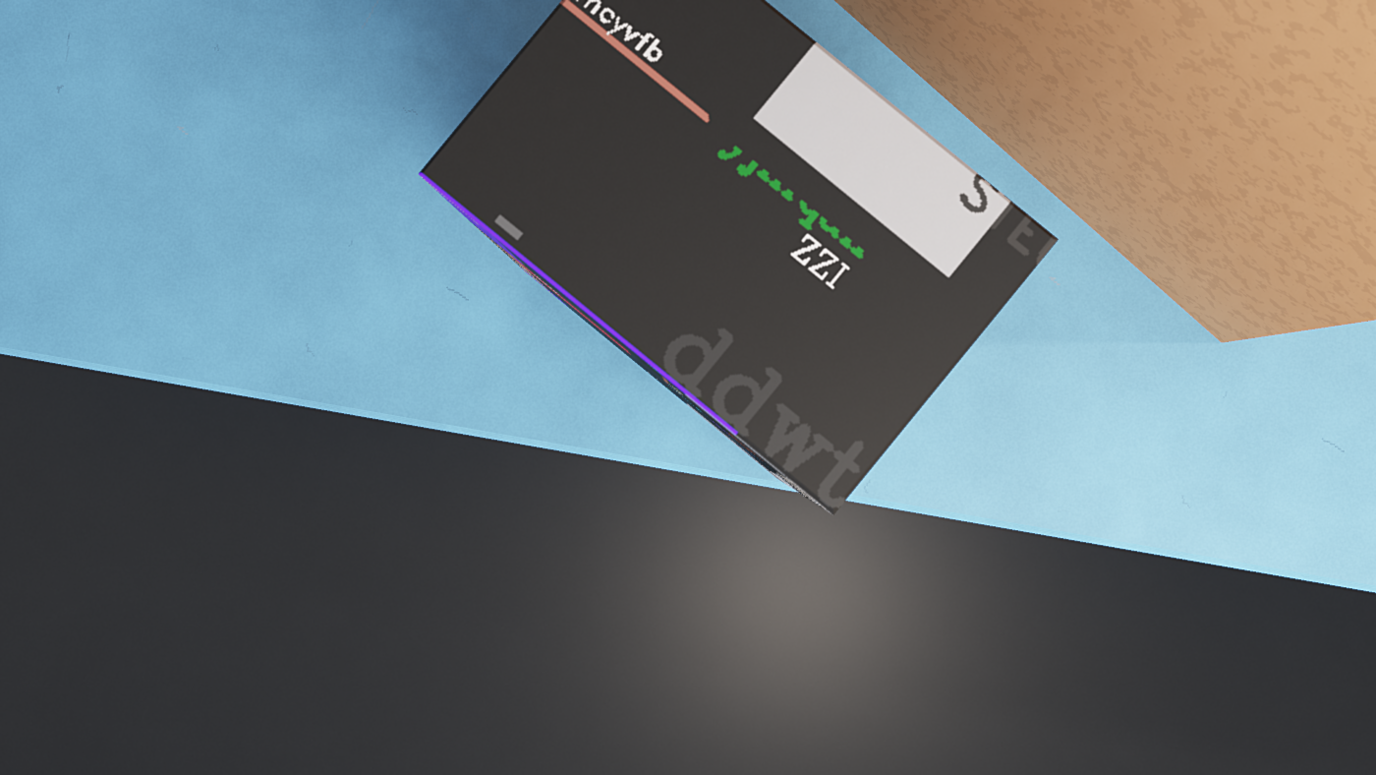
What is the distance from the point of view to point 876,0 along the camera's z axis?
1.242 ft

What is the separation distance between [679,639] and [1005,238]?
89.3 cm

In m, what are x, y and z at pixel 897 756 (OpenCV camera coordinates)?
(0.166, 0.292, 1.101)

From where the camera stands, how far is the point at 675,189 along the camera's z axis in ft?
0.793

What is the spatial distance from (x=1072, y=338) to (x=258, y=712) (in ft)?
2.876

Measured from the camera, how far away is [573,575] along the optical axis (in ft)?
3.626

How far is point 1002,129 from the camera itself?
0.389 m

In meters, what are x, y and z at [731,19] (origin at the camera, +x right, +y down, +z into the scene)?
(0.008, -0.064, 0.242)

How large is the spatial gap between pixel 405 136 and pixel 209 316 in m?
0.077

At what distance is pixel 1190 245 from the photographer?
35.7 centimetres

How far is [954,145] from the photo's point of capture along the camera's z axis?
40.3 cm

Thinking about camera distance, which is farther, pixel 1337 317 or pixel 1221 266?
pixel 1221 266

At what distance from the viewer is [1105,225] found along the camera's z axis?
39.2cm

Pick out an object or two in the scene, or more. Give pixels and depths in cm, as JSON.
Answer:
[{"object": "box", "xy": [741, 223], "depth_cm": 24.2}]

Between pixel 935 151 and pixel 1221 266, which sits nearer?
pixel 935 151

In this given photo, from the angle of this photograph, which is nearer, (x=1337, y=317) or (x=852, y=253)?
(x=852, y=253)

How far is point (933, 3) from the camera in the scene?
35.0 centimetres

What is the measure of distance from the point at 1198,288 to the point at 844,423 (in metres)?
0.181
